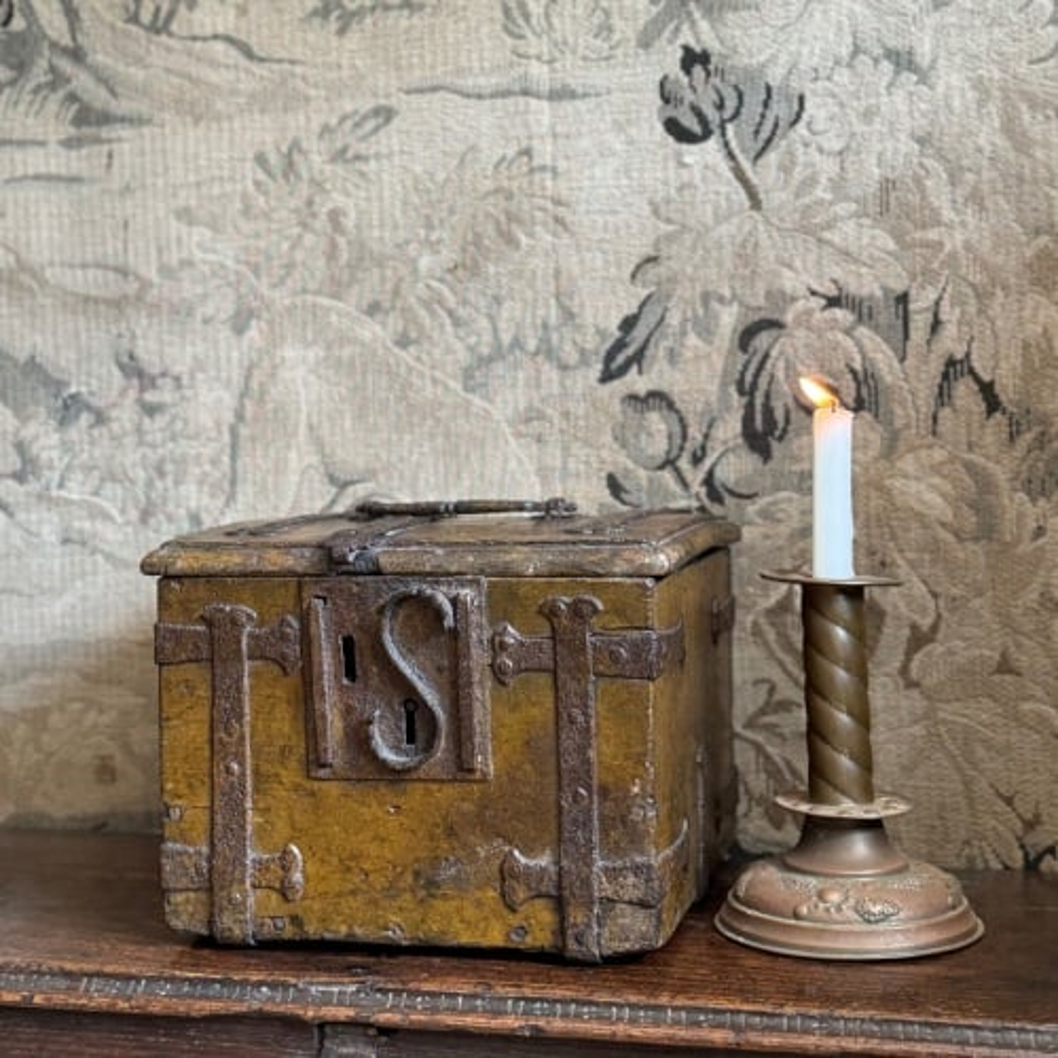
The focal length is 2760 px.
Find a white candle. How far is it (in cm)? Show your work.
Position in the image: (830, 483)
Endpoints: (822, 381), (834, 578)
Size in pixels = √((834 − 822)² + (578 − 381)²) = 197 px
Physical size ≈ 11.6 cm
Depth = focal length × physical size ÷ size in pixels = 2760 × 11.6 ÷ 197 = 162.5 cm
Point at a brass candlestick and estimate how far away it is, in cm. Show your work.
Position in the image: (843, 819)
Endpoints: (826, 582), (851, 955)
Size in pixels = √((851 − 826)² + (955 − 582)²) = 374 px
Physical size ≈ 22.1 cm
Depth = focal length × physical size ÷ size in pixels = 2760 × 22.1 ÷ 374 = 163.1 cm
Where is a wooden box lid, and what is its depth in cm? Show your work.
Position in the image: (451, 542)
Endpoints: (142, 563), (735, 534)
Size in pixels = √((735 − 142)² + (563 − 534)²) = 594 px
Physical size ≈ 35.2 cm
Depth = focal length × physical size ÷ size in pixels = 2760 × 35.2 ÷ 594 = 163.6 cm
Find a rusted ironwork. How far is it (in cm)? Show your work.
Position in the image: (578, 756)
Endpoints: (570, 955), (582, 595)
Size in pixels = √((582 − 570)² + (955 − 595)²) = 360 px
Physical size ≈ 20.8 cm
Depth = focal length × physical size ÷ size in pixels = 2760 × 20.8 ÷ 360 = 159.5 cm
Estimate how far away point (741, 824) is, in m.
1.87
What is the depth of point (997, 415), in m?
1.81
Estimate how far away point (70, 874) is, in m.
1.83
